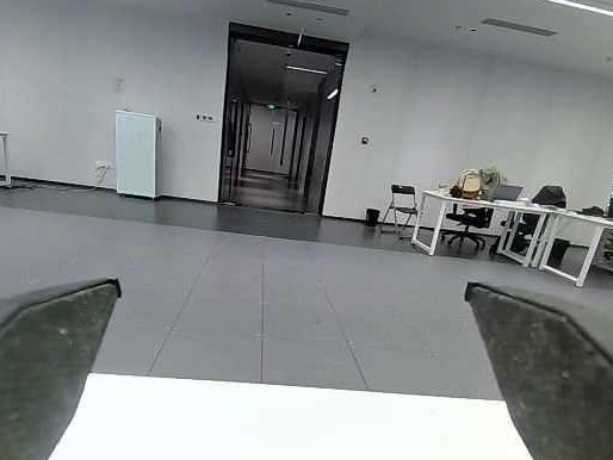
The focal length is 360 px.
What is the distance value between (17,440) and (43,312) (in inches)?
0.88

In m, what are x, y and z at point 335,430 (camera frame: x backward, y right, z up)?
(-0.345, 0.029, -0.201)

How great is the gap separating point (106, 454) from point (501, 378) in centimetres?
32.6

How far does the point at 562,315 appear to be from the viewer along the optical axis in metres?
0.066

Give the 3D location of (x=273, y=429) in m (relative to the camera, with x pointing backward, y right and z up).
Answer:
(-0.334, -0.032, -0.194)

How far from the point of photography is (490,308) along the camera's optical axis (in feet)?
0.283

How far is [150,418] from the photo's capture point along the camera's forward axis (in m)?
0.324

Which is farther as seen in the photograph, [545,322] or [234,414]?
[234,414]

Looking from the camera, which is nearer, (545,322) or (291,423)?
(545,322)

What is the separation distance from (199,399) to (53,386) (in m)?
0.330

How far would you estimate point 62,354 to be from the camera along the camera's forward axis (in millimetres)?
72

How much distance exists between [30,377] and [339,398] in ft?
1.252

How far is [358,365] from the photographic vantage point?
1.666 metres

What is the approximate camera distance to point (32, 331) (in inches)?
2.49

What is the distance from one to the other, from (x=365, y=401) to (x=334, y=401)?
3.7cm

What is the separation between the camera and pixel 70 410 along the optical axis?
0.245 ft

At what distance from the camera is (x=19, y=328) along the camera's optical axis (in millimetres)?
60

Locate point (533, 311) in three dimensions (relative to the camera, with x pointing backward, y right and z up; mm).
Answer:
(-72, 45, -16)

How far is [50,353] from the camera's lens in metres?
0.068
